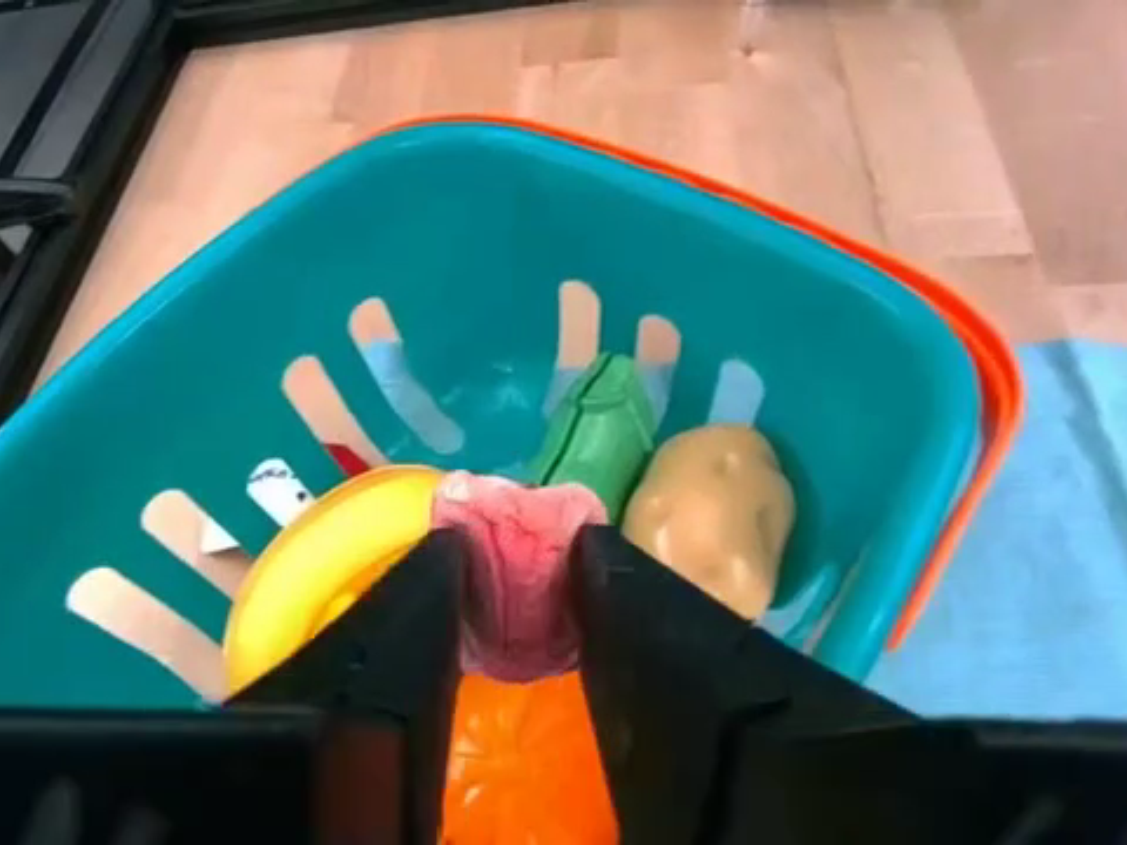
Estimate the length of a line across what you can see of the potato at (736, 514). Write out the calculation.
Real span ≈ 4.0 cm
Opposite edges: (654, 459), (784, 546)
Apparent span = sqrt((784 - 654)^2 + (546 - 459)^2) = 156 px
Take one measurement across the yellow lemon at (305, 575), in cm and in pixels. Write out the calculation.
Real span ≈ 7.5 cm
Opposite edges: (225, 650), (424, 468)
Apparent span = sqrt((424 - 225)^2 + (650 - 468)^2) = 270 px
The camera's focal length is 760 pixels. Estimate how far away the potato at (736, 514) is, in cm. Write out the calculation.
Depth = focal length * real span / apparent span = 760 * 4.0 / 156 = 19.5 cm
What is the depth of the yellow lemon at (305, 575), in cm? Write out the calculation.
Depth = focal length * real span / apparent span = 760 * 7.5 / 270 = 21.1 cm
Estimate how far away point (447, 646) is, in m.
0.074
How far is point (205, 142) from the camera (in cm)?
38.4
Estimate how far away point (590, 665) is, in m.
0.092
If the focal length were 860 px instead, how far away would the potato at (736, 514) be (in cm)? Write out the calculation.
Depth = focal length * real span / apparent span = 860 * 4.0 / 156 = 22.1 cm
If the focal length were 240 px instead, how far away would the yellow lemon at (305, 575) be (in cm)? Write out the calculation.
Depth = focal length * real span / apparent span = 240 * 7.5 / 270 = 6.7 cm
